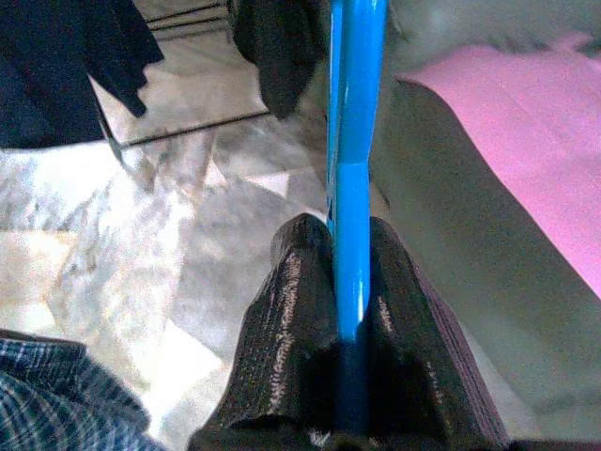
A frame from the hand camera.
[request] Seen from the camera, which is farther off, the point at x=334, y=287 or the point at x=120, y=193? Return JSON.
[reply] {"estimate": "point at x=120, y=193"}
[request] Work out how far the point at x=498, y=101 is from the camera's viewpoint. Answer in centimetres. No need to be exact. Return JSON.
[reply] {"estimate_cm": 58}
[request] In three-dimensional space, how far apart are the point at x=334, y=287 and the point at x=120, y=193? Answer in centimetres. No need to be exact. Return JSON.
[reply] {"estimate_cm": 112}
